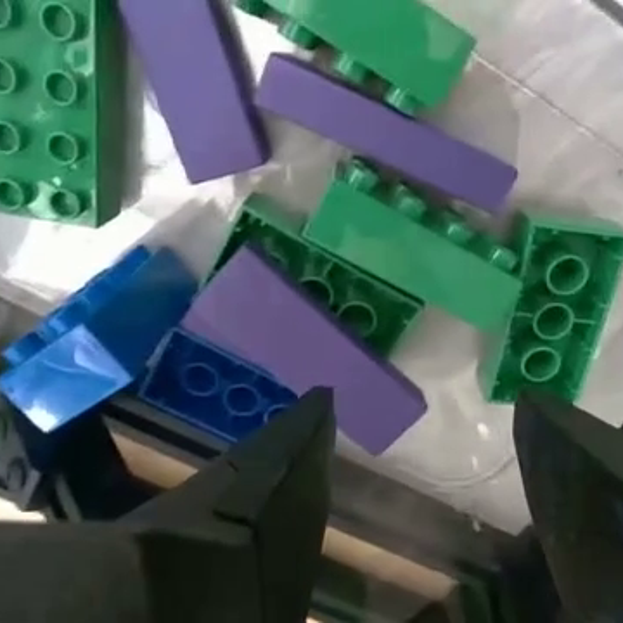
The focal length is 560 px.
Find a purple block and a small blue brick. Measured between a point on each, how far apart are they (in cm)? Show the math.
Purple block: at (253, 314), depth ≈ 16.7 cm
Small blue brick: at (80, 357), depth ≈ 14.6 cm
Gap in the image plane ≈ 4.3 cm
Depth gap = 16.7 − 14.6 = 2.1 cm
Distance = √(gap in the image plane² + depth gap²) = √(4.3² + 2.1²) = 4.8 cm
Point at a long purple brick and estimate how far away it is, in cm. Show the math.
Pixel: (180, 32)
Edge pixels: (156, 97), (244, 60)
Span in pixels = √((244 − 156)² + (97 − 60)²) = 95 px
Actual span ≈ 2.7 cm
Depth = focal length × actual span ÷ span in pixels = 560 × 2.7 ÷ 95 = 15.9 cm
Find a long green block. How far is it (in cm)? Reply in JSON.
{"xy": [49, 42], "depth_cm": 14.9}
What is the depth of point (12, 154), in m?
0.161
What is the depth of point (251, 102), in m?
0.163
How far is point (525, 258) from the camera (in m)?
0.167
